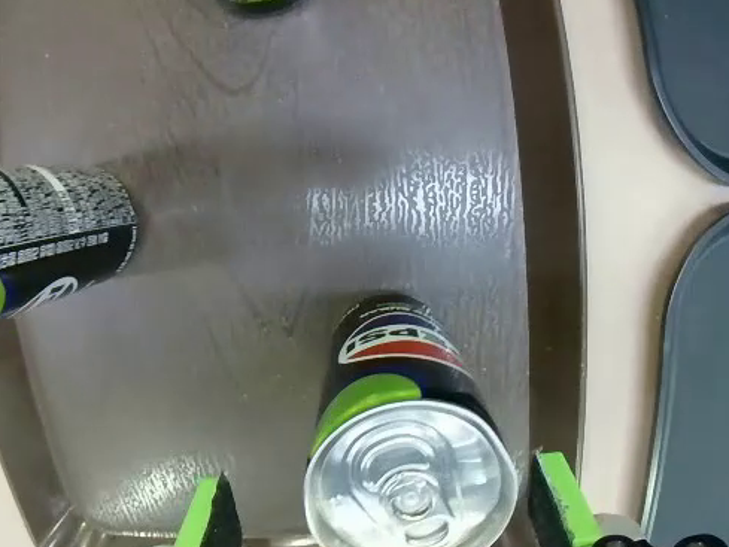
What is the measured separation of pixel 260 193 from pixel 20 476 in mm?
197

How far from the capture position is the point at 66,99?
216mm

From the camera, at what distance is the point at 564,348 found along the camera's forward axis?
0.228 meters

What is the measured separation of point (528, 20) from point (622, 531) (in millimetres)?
199

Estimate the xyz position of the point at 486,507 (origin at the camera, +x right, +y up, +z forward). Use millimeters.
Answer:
(30, -56, 120)

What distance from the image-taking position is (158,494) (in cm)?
25.2

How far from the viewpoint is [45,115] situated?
0.217m

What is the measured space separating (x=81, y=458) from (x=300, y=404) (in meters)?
0.128

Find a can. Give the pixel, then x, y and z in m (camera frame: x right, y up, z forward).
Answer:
(392,374), at (0.007, -0.025, 0.129)

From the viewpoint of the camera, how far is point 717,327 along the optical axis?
0.238 metres

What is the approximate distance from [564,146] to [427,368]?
0.123m

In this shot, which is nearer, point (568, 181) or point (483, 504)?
point (483, 504)

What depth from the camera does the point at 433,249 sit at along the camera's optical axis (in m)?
0.230

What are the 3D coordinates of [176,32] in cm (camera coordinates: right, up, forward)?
(-8.1, 10.7, 21.2)

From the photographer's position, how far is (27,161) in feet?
0.726

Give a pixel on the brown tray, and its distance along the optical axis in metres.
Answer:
[252,248], 0.229 metres

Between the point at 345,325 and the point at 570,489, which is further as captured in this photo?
the point at 345,325

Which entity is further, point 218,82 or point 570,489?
point 218,82

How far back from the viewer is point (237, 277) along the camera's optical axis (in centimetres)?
23.1
